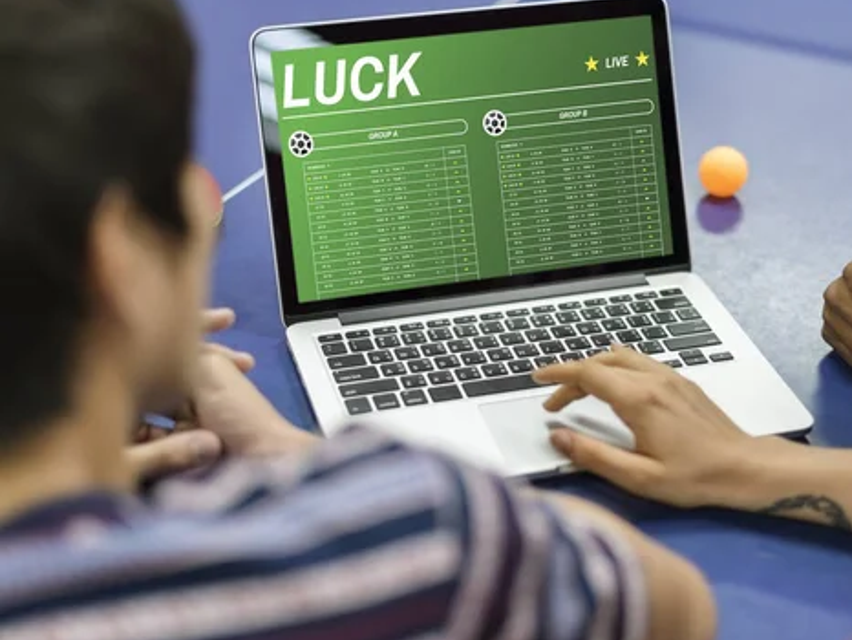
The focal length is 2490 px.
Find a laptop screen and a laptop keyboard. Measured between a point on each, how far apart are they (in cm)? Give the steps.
Laptop screen: pixel (470, 154), depth: about 177.4 cm
Laptop keyboard: pixel (507, 348), depth: about 172.3 cm
Gap across the image: about 13.9 cm
Depth gap = 177.4 - 172.3 = 5.1 cm
Total distance = sqrt(gap across the image^2 + depth gap^2) = sqrt(13.9^2 + 5.1^2) = 14.8 cm
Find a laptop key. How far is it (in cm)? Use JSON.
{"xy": [500, 386], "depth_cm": 168.3}
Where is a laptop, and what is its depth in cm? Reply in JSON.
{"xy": [489, 225], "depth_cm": 177.4}
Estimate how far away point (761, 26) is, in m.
2.343
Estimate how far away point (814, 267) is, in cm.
188.0
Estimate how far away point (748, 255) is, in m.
1.894
